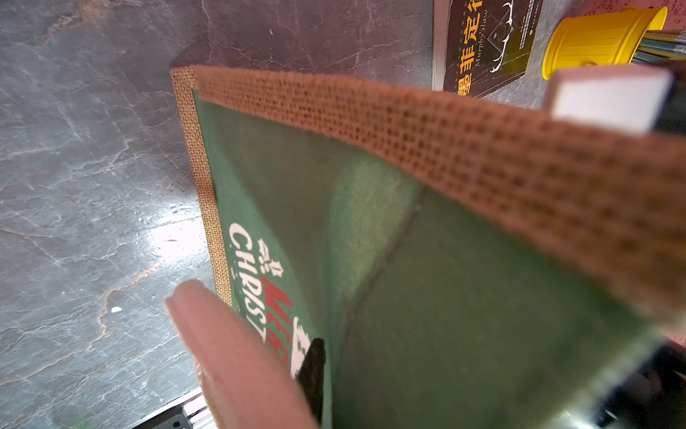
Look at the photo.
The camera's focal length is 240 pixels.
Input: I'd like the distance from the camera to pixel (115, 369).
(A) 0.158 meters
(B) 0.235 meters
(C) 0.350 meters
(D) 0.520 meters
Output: B
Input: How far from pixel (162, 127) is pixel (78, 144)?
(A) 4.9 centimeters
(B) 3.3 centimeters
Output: A
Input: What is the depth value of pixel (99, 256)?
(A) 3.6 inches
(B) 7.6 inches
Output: B
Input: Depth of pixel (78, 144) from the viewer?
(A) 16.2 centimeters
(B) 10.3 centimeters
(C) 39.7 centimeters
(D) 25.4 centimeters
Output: A
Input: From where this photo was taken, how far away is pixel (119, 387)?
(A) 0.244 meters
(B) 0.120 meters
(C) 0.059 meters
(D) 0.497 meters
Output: A
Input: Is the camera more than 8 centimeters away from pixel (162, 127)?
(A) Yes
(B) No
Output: A
